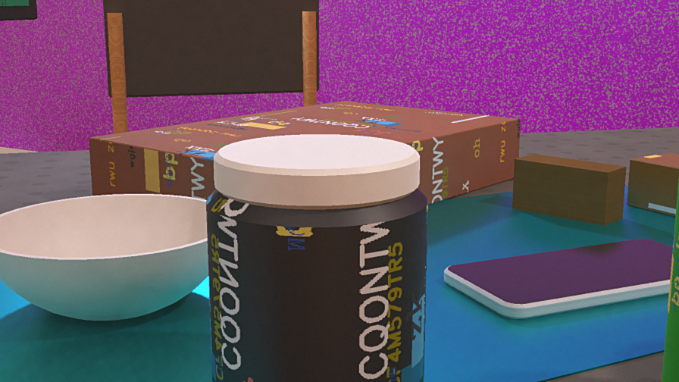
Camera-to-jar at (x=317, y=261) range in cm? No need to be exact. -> 32 centimeters or so.
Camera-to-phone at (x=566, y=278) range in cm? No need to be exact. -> 49 centimeters or so.
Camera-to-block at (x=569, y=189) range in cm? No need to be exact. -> 65 centimeters or so.
